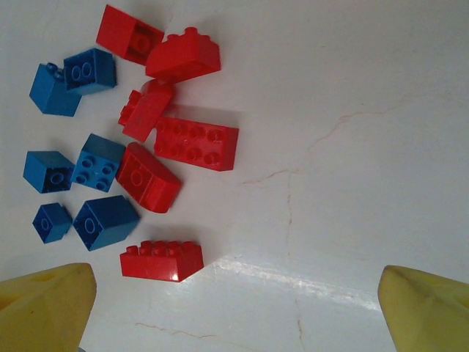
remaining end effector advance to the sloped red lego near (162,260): 3.8 inches
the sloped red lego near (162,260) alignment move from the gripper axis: 2.2 inches to the left, 3.3 inches down
